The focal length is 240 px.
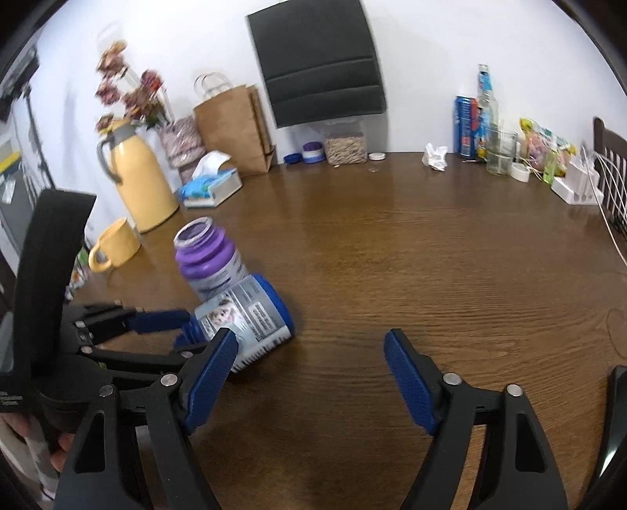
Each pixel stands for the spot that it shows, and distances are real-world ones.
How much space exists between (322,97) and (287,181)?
0.687ft

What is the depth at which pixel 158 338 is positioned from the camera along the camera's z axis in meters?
0.24

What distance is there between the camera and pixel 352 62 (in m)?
0.35

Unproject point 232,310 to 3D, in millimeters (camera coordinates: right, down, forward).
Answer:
(-59, 34, 175)

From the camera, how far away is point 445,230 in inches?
11.30

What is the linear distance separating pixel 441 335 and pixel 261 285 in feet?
0.53

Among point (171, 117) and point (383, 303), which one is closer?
point (383, 303)

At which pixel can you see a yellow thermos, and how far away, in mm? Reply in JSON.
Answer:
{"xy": [137, 181], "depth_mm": 455}

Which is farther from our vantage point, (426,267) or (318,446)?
(426,267)

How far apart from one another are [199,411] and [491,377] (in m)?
0.20

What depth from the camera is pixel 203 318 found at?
0.17 m

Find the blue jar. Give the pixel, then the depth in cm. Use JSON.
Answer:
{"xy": [251, 310], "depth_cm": 17.7}

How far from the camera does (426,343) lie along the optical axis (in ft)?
0.59

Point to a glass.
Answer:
[500,151]

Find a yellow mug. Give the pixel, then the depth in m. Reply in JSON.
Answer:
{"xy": [116, 245], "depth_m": 0.404}

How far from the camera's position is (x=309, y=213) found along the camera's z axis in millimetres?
389

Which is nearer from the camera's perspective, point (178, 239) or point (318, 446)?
point (318, 446)

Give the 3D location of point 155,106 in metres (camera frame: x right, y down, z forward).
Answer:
(-0.438, -0.449, 0.465)

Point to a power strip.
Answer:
(576, 184)

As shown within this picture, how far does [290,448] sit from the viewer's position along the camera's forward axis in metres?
0.14

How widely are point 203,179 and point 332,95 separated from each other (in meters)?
0.35

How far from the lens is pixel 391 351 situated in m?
0.10
